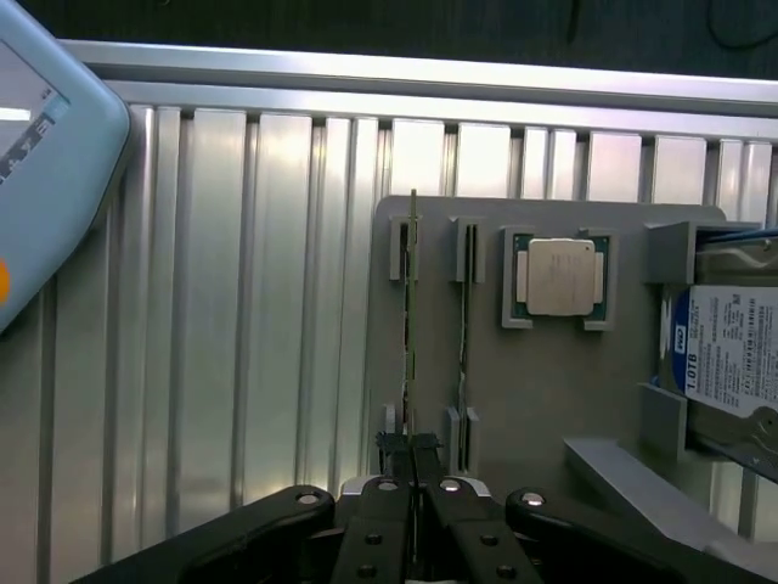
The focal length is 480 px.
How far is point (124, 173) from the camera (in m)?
0.288
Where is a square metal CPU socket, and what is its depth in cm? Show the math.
Position in the image: (561, 279)
Opposite edges: (557, 239), (557, 315)
Size in pixels = 315 - 239 = 76 px
Actual size ≈ 4.3 cm
Distance from the camera = focal length * actual size / size in pixels = 480 * 4.3 / 76 = 27.2 cm
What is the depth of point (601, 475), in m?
0.240
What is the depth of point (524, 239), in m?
0.272
